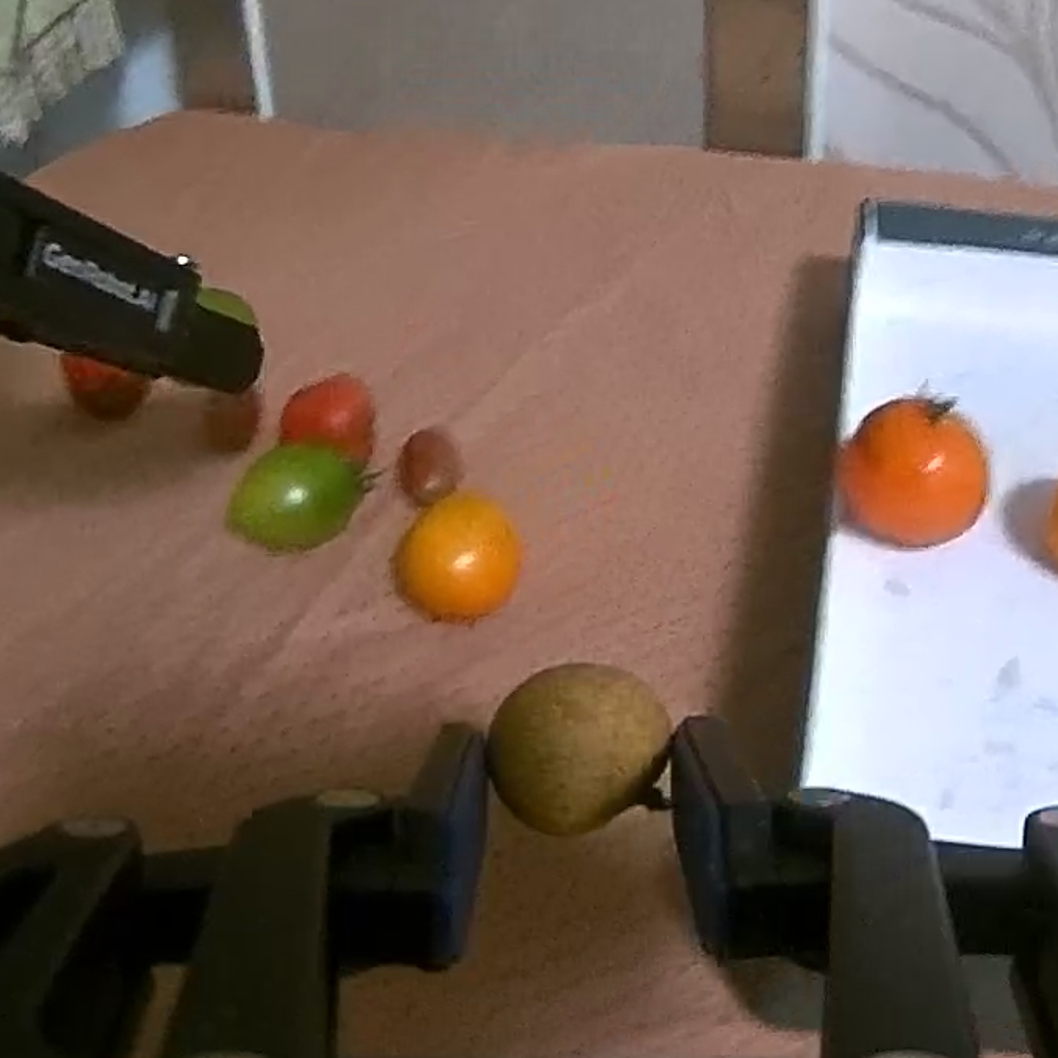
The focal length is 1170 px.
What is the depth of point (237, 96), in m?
0.682
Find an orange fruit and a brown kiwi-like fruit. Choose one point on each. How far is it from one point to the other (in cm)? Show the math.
Orange fruit: at (460, 557), depth ≈ 28.6 cm
Brown kiwi-like fruit: at (582, 734), depth ≈ 13.9 cm
Gap across the image ≈ 3.0 cm
Depth gap = 28.6 − 13.9 = 14.7 cm
Distance = √(gap across the image² + depth gap²) = √(3.0² + 14.7²) = 15.0 cm
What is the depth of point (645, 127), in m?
0.629
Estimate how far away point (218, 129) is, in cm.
64.4
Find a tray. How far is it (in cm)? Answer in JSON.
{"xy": [983, 692], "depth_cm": 26.5}
